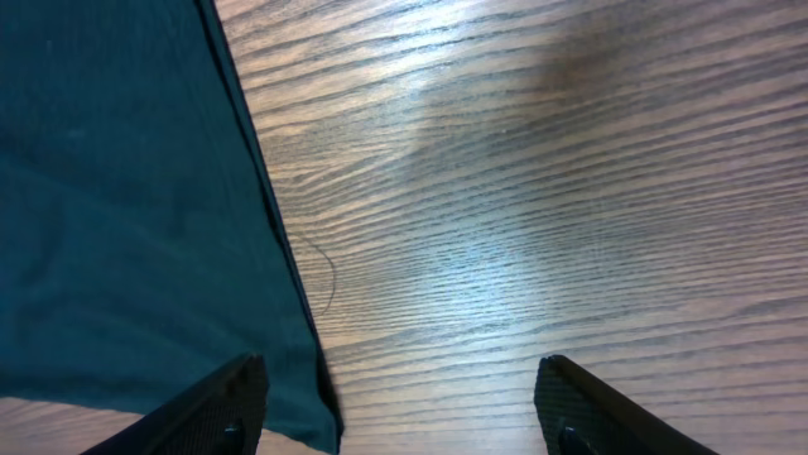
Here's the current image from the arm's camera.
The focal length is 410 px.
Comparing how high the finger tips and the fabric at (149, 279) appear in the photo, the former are lower.
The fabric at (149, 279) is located 0.199 m from the end effector's fingertips.
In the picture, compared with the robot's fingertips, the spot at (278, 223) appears higher.
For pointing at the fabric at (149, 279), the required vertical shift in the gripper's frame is down.
